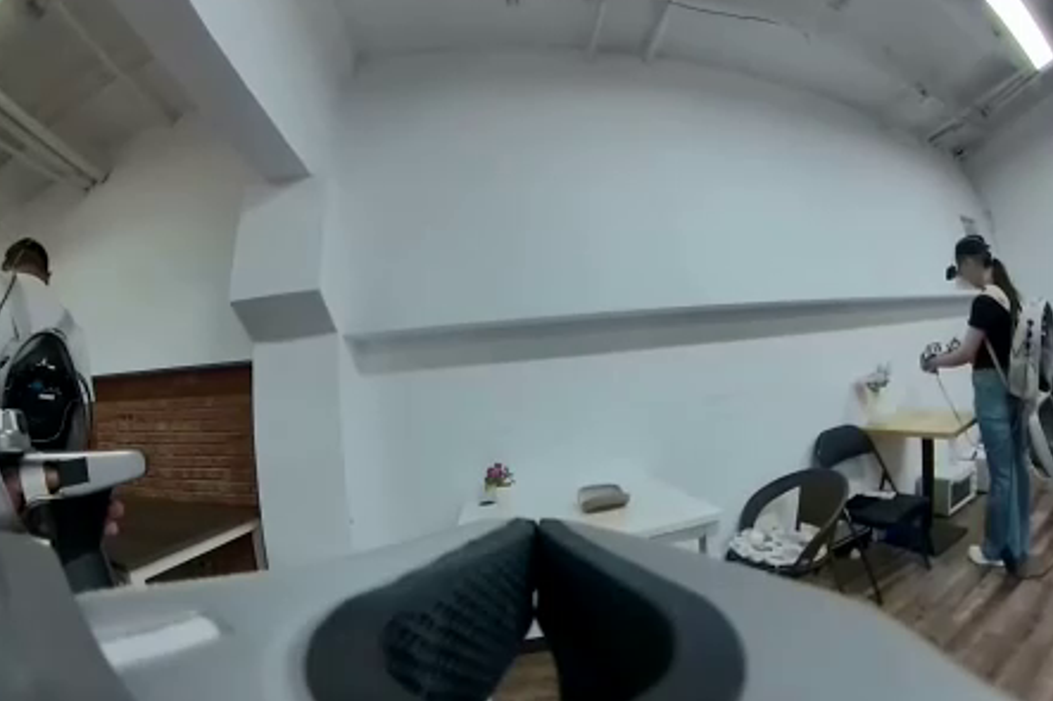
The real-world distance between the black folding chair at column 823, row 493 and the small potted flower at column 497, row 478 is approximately 1439 mm.
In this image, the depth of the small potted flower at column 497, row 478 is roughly 1369 mm.
